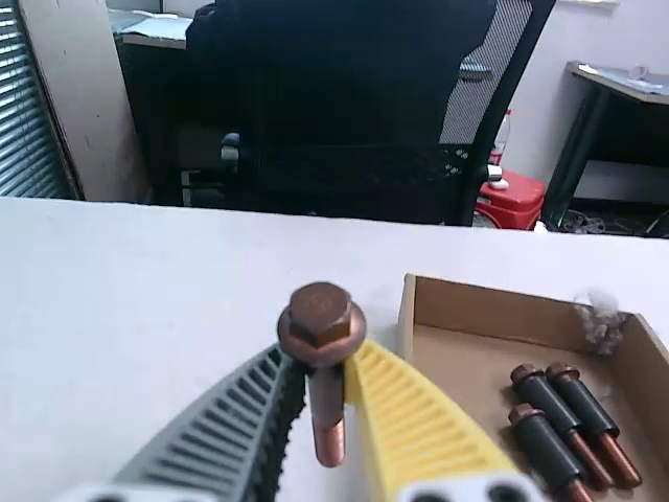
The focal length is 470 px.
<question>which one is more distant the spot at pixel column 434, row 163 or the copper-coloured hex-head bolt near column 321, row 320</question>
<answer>the spot at pixel column 434, row 163</answer>
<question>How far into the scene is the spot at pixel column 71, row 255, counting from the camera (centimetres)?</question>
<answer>approx. 40.4 centimetres</answer>
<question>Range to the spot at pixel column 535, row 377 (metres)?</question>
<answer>approx. 0.311 metres</answer>
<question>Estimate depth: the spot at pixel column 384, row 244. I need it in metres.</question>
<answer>approx. 0.503 metres</answer>
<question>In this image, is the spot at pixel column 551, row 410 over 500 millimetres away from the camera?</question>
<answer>no</answer>
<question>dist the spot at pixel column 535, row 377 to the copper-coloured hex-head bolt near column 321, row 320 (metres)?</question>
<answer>approx. 0.251 metres</answer>
